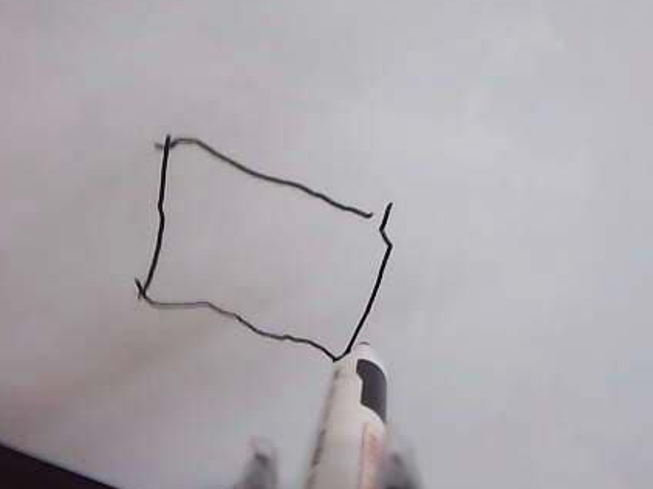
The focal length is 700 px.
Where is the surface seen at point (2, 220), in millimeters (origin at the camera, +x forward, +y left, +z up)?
(355, 155, 12)

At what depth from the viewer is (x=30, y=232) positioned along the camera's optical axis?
353mm

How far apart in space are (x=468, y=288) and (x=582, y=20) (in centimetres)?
11.6

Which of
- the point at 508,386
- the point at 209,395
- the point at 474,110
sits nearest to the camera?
the point at 474,110

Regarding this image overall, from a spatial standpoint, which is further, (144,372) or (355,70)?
(144,372)

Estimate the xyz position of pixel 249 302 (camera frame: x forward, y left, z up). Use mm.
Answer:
(331, 35, -26)

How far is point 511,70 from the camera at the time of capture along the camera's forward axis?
0.24 m

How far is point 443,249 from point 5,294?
0.766 ft

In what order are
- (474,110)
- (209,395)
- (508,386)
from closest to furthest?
(474,110)
(508,386)
(209,395)

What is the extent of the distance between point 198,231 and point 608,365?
0.605 feet

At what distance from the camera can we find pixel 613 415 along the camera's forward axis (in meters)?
0.30

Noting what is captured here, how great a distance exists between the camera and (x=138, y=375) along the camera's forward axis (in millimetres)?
379

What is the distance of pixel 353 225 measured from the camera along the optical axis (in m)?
0.29

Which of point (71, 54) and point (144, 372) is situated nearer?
point (71, 54)

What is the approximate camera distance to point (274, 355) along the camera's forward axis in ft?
1.12

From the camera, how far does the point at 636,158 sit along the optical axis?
0.782 ft

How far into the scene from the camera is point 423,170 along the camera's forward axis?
0.27m

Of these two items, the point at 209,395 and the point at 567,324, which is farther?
the point at 209,395

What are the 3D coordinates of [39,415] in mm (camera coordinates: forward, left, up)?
(423, 161, -96)

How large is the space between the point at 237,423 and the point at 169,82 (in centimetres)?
18.0

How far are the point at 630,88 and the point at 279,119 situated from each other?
0.431 feet

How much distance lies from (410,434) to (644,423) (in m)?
0.10

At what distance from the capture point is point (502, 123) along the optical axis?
9.78 inches
